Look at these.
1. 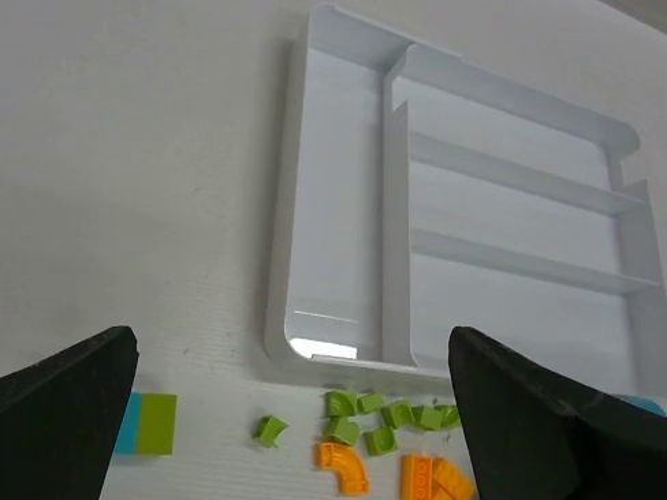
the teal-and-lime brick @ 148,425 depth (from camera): 270mm.
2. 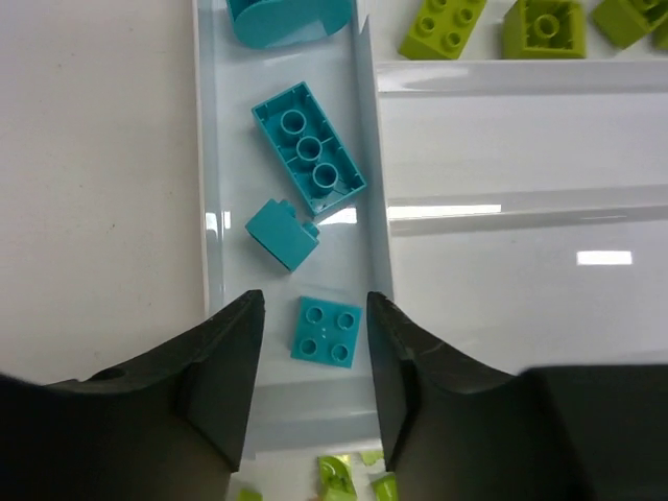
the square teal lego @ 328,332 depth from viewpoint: 204mm.
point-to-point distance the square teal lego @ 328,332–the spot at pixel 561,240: 150mm.
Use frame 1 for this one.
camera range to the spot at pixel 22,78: 337mm.
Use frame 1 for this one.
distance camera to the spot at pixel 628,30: 645mm.
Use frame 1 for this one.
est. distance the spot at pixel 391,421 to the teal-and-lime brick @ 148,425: 159mm.
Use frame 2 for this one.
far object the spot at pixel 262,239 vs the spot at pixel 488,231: The spot at pixel 488,231.
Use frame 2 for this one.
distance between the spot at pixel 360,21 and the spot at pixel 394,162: 85mm.
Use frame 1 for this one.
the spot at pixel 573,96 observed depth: 561mm.
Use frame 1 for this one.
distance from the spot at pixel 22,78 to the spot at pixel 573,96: 499mm.
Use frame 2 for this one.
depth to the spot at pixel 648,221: 249mm.
